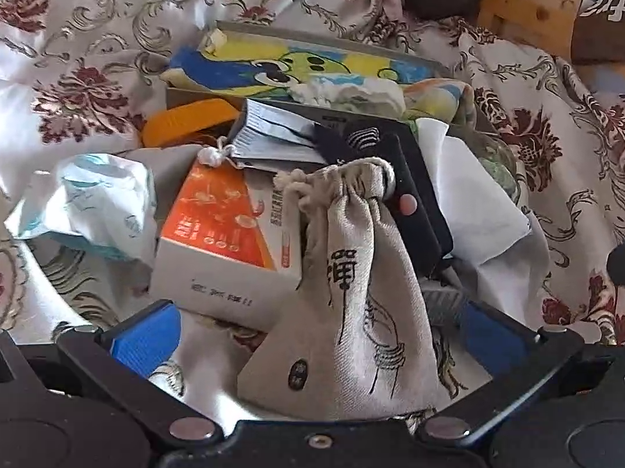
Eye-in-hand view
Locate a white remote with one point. I don't see a white remote.
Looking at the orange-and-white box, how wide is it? approximately 8 cm
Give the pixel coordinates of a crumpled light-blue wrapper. (93,205)
